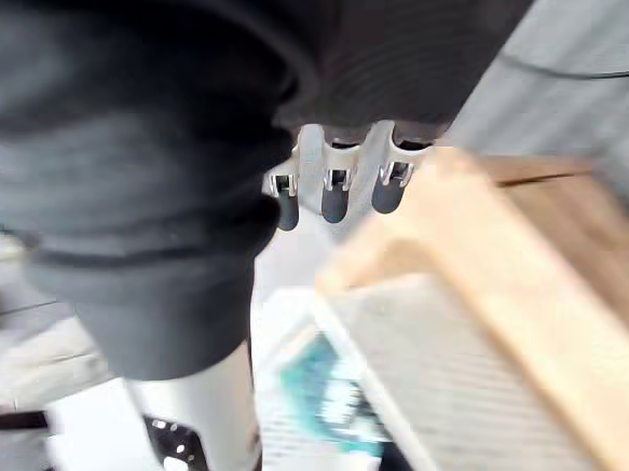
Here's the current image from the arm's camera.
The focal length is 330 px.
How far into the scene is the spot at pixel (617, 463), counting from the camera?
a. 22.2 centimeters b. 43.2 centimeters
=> a
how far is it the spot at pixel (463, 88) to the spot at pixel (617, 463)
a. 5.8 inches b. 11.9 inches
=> b
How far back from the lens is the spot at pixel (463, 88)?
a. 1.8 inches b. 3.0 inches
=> b
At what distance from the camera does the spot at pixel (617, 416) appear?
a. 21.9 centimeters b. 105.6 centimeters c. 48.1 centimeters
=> a
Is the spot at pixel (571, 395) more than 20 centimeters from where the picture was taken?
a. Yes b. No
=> a
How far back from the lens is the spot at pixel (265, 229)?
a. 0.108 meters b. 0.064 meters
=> b
